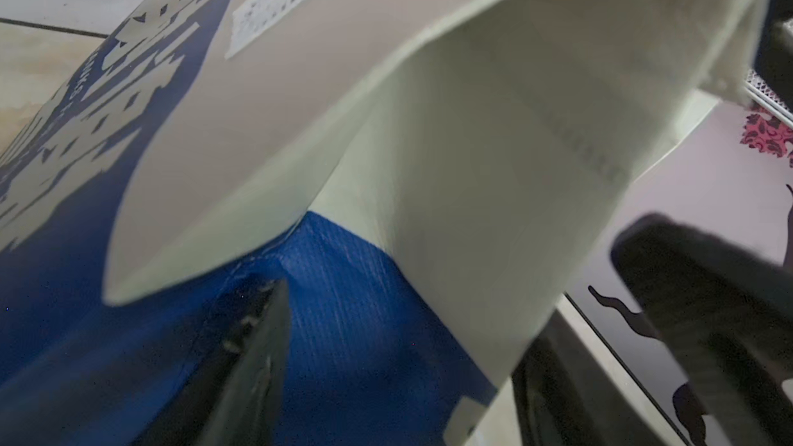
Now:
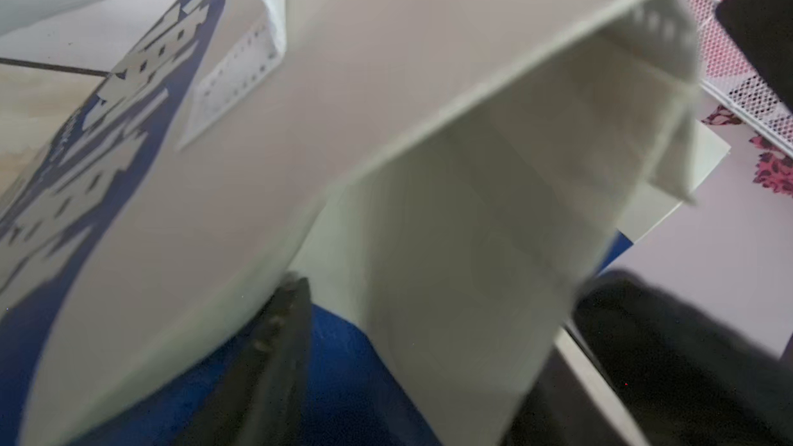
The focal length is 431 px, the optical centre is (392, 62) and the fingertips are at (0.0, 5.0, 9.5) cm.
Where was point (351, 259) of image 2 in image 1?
[377, 182]
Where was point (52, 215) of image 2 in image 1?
[89, 132]
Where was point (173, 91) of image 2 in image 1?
[204, 23]
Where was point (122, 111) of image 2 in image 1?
[146, 48]
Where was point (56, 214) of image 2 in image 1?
[92, 131]
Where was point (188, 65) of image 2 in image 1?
[215, 2]
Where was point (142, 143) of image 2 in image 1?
[180, 64]
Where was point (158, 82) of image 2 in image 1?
[183, 20]
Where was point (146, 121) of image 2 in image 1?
[179, 48]
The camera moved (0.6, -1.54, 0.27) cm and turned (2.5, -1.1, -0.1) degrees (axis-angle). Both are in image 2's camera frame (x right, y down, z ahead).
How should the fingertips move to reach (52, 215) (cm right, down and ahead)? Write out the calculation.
Same point in image 1: (89, 132)
Lens distortion: small
Corrected for the turn = (89, 132) rotated by (-2.5, 1.1, 0.1) degrees = (99, 150)
Parallax in y = 150 - 215 = -65 px
Pixels from centre = 150 - 62 = 88 px
Depth = (focal length * move down - pixels from centre * move ahead) / parallax = (431 * (-1.54) - 88 * 0.27) / (-65) = (-663.74 - 23.76) / (-65) = -687.5 / (-65) = 10.6 cm
Right of the camera ~ -8.4 cm
Down from the camera ~ 3.5 cm
From the fingertips = (right, down, depth) - fingertips = (-8.4, 3.5, 10.6) - (0.0, 5.0, 9.5) = (-8.4, -1.5, 1.1) cm
Between the fingers? no
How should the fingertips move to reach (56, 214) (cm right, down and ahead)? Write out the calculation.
Same point in image 1: (92, 131)
Lens distortion: small, but non-square pixels can throw off triangulation
Estimated depth ~ 11.3 cm
Right of the camera ~ -8.8 cm
Down from the camera ~ 3.7 cm
From the fingertips = (right, down, depth) - fingertips = (-8.8, 3.7, 11.3) - (0.0, 5.0, 9.5) = (-8.8, -1.3, 1.8) cm
Between the fingers? no
